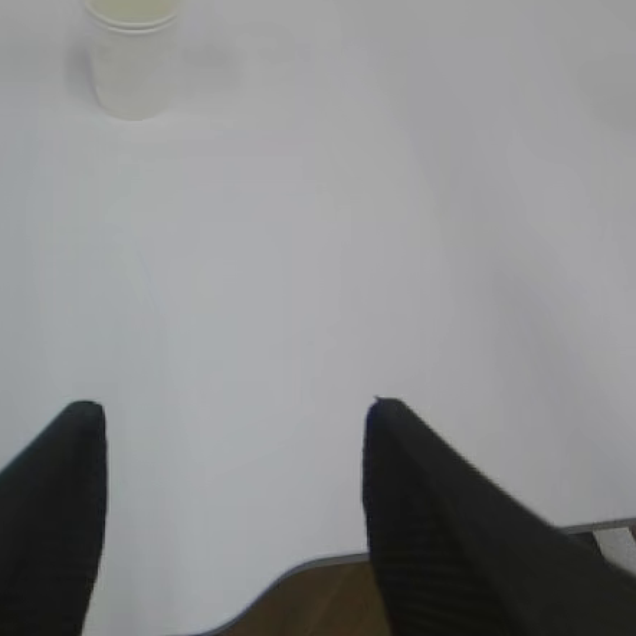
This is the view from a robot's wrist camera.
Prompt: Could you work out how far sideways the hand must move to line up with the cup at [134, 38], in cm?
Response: left by 6 centimetres

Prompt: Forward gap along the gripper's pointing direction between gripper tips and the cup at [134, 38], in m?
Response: 0.37 metres

